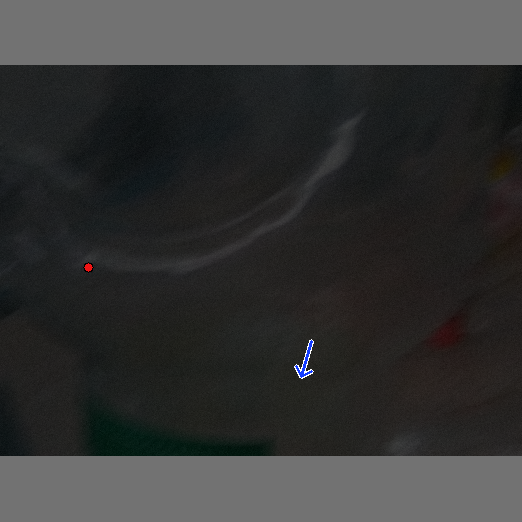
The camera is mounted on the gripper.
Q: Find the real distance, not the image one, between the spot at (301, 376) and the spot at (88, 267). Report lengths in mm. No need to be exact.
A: Around 23mm
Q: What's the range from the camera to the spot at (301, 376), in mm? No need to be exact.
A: Around 67mm
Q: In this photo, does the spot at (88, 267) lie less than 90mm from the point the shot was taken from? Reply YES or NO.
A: YES
